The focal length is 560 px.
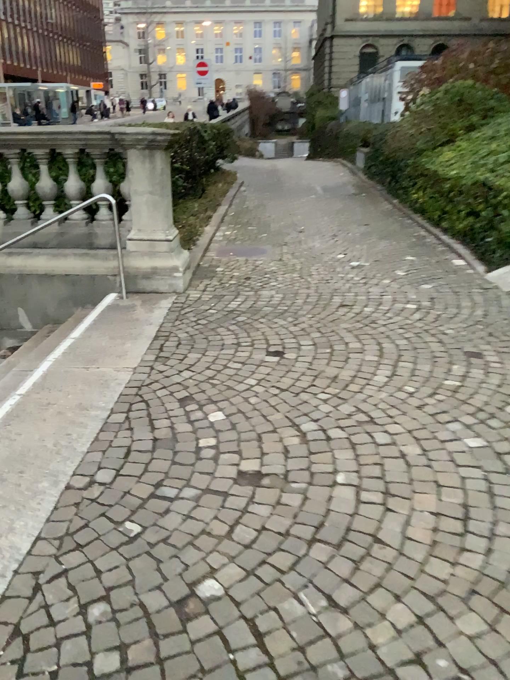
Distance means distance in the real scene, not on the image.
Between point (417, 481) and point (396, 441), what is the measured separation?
0.33 metres

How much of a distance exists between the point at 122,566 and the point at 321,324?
2735 mm

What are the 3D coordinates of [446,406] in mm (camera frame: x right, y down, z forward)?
(1072, 412, 3127)

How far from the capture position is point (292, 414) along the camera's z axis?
3.09 meters

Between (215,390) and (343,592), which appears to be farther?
(215,390)

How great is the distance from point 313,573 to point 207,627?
416 mm

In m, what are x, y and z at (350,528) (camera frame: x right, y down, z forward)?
(0.38, 0.76, 2.19)

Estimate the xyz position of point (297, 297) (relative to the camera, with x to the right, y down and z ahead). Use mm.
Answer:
(388, -312, 4992)

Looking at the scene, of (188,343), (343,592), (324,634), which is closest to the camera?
(324,634)

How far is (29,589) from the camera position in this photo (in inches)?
75.9

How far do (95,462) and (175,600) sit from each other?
0.96 metres

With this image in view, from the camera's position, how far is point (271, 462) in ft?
8.69

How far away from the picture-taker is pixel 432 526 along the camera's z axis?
2.19 meters

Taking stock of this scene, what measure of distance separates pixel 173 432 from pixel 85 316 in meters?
2.12

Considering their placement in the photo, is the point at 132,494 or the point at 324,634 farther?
the point at 132,494

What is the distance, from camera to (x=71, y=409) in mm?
3143

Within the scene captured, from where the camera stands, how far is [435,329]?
4.26 metres

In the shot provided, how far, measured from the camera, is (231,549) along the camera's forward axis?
211 cm

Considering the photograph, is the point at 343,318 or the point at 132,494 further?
the point at 343,318

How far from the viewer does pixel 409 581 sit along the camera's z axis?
6.30ft

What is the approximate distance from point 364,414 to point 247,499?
95cm

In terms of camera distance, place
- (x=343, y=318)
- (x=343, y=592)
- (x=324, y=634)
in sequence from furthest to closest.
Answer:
1. (x=343, y=318)
2. (x=343, y=592)
3. (x=324, y=634)

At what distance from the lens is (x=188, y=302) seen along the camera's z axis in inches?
193
